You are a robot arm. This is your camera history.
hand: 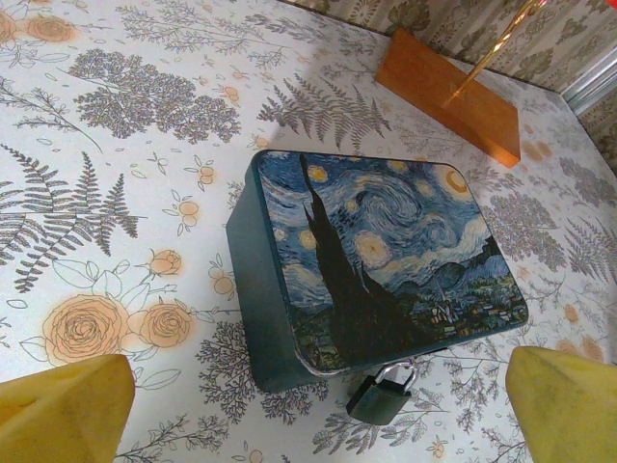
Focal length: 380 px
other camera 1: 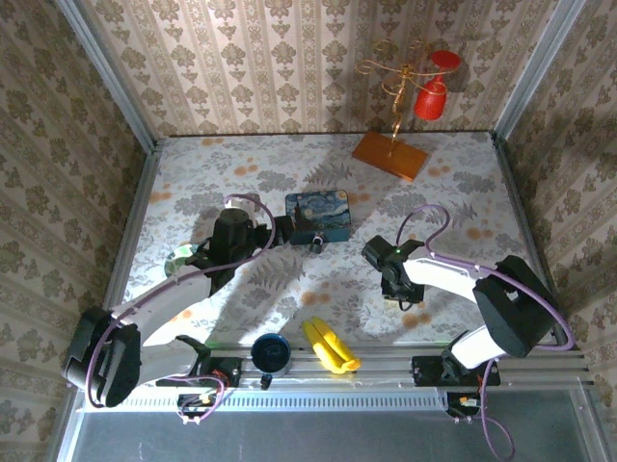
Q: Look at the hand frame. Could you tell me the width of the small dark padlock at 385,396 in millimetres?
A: 29 mm
